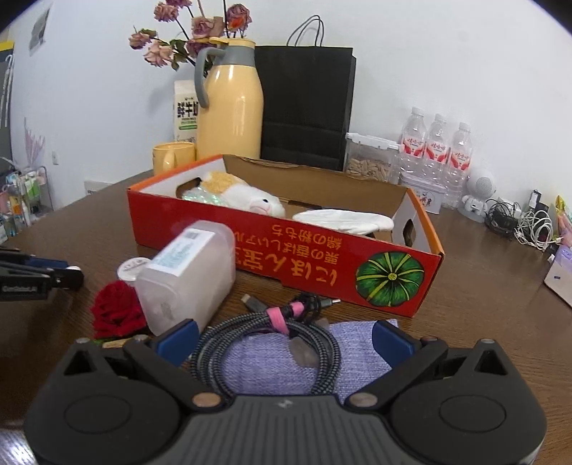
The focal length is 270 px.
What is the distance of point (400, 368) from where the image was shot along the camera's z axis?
0.065 metres

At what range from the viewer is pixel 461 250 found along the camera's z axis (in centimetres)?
38.8

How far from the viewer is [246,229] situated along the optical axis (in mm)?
238

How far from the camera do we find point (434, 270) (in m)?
0.201

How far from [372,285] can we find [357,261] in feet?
0.092

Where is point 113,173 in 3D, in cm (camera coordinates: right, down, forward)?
(-77.5, -28.4, 101.0)

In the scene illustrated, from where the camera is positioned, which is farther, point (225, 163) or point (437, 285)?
point (225, 163)

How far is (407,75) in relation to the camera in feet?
1.793

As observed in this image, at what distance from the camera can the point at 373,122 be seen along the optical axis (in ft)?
2.068

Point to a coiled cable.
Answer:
[264,344]

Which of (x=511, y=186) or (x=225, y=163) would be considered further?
(x=511, y=186)

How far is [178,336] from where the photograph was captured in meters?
0.102

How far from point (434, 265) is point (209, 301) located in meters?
0.184

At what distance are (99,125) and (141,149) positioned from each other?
0.335 meters

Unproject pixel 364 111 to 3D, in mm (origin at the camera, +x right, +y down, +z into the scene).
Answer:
(203, -318, 627)

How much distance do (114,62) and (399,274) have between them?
49.77 inches

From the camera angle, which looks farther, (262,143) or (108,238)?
(262,143)

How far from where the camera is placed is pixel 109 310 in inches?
6.38
